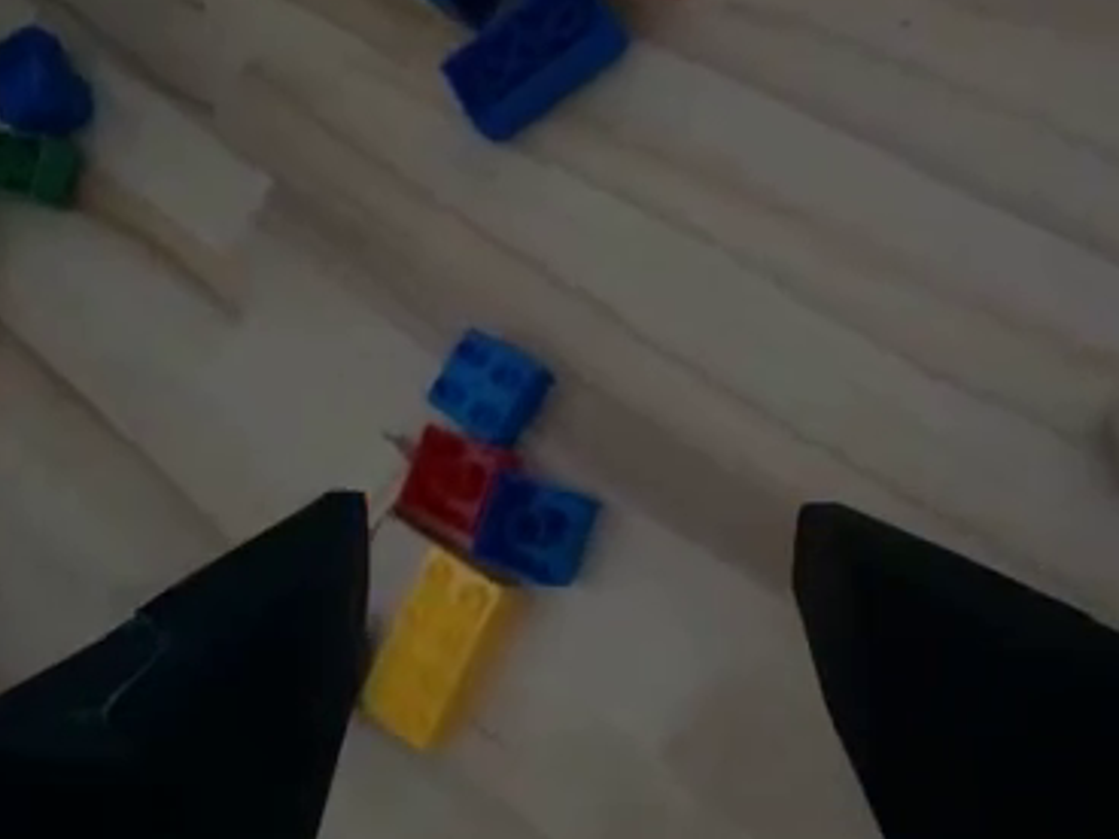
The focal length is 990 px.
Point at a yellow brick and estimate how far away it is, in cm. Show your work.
Location: (448, 627)
Edge pixels: (397, 734), (476, 570)
Span in pixels = √((476 - 397)² + (734 - 570)²) = 182 px
Real span ≈ 6.4 cm
Distance = focal length × real span / span in pixels = 990 × 6.4 / 182 = 34.8 cm
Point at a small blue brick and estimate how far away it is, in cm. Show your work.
Location: (488, 390)
Edge pixels: (445, 363), (531, 415)
Span in pixels = √((531 - 445)² + (415 - 363)²) = 100 px
Real span ≈ 3.6 cm
Distance = focal length × real span / span in pixels = 990 × 3.6 / 100 = 35.6 cm
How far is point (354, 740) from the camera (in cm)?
37.2
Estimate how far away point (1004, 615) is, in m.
0.076
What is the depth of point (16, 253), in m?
0.500
